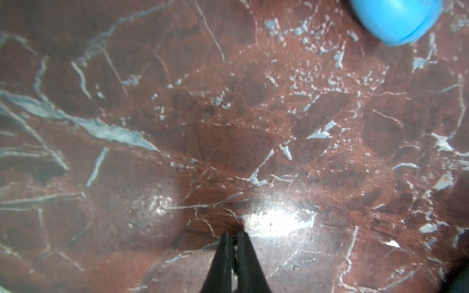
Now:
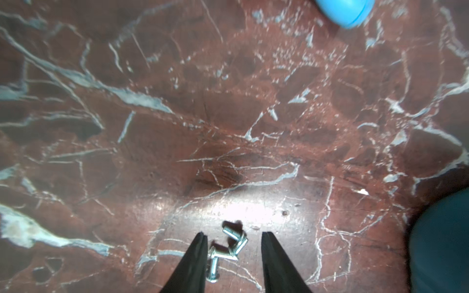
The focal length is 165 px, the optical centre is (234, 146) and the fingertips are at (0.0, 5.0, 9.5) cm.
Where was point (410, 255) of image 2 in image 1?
out of view
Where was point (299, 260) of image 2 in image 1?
out of view
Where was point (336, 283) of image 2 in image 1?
out of view
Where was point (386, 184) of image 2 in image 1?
[423, 235]
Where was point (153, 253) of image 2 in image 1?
out of view
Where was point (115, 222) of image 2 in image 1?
[86, 279]
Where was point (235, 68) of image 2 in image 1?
[239, 94]
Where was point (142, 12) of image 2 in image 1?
[116, 20]
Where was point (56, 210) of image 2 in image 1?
[12, 265]
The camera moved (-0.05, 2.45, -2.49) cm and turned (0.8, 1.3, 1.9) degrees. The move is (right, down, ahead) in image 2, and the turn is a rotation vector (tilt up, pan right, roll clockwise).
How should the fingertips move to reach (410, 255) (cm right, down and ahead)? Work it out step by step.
Same point in image 1: out of view, so can't triangulate
Estimated depth ≈ 14.9 cm
Right of the camera ≈ 16.1 cm
Down from the camera ≈ 9.3 cm
From the fingertips = (right, down, depth) - fingertips = (16.1, 9.3, 14.9) - (0.0, 5.0, 9.5) = (16.1, 4.3, 5.4) cm
Would the fingertips close on that exact spot? no
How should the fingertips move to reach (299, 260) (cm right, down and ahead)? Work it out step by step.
Same point in image 1: out of view, so can't triangulate
Estimated depth ≈ 14.3 cm
Right of the camera ≈ 5.7 cm
Down from the camera ≈ 9.3 cm
From the fingertips = (right, down, depth) - fingertips = (5.7, 9.3, 14.3) - (0.0, 5.0, 9.5) = (5.7, 4.3, 4.8) cm
Would the fingertips close on that exact spot? no
